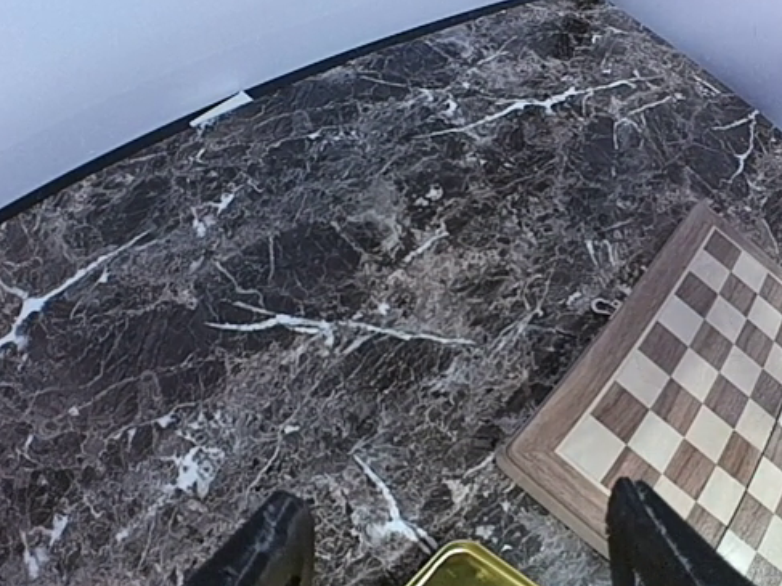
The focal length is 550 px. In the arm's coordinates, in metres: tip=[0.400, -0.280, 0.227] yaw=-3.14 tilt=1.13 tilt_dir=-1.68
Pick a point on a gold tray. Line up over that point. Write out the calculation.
Gold tray: at (463, 581)
Going straight down, the gripper lands at: (377, 575)
Gap right in the image ≈ 0.046 m
Gap up in the image ≈ -0.003 m
Image right, in the arm's axes = (cos(yaw), sin(yaw)) = (cos(-3.14), sin(-3.14)) = (-1.000, -0.002)
Image up, in the arm's axes = (-sin(yaw), cos(yaw)) = (0.002, -1.000)
Move = gap right · image right + gap up · image up = 0.046 · (-1.000, -0.002) + (-0.003) · (0.002, -1.000) = (-0.046, 0.003) m
Goal = tip + move = (0.400, -0.280) + (-0.046, 0.003) = (0.354, -0.277) m
Distance to move = √((-0.046)² + 0.003²) = 0.046 m
Lined up before moving (within 0.02 m)? 0.046 ≥ 0.02, so no
